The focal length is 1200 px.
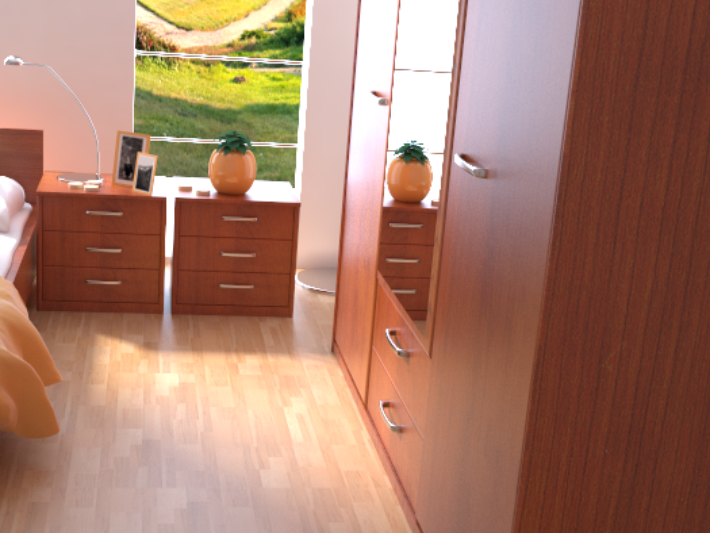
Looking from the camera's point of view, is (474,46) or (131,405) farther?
(131,405)

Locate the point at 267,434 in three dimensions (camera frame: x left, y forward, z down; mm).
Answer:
(242, 3287, 464)

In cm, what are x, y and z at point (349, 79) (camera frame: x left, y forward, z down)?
(2, 487, -75)

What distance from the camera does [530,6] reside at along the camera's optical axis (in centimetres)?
207

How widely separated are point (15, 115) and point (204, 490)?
7.57ft

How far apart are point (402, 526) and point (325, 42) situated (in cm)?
251

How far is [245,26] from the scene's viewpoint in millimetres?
6657

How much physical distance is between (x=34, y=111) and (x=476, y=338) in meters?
2.91

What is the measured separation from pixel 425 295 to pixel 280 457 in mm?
704

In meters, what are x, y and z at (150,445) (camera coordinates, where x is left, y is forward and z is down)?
(0.54, 3.16, 0.47)

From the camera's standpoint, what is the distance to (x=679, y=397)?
2.00 m

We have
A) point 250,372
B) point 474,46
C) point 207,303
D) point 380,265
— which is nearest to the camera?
point 474,46

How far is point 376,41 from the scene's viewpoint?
3437mm

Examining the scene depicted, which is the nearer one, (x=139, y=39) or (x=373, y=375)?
(x=373, y=375)

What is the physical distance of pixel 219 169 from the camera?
4222 millimetres

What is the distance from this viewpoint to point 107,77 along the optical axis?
4714mm

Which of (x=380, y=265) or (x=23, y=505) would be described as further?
(x=380, y=265)

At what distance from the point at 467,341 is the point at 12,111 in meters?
2.88

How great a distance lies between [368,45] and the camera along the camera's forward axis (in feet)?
11.7

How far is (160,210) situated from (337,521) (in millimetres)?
1703

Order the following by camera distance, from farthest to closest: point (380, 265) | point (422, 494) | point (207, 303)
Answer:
point (207, 303)
point (380, 265)
point (422, 494)

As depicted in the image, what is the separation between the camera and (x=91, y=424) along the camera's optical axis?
3267 mm

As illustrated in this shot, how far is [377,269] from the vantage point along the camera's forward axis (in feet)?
10.8
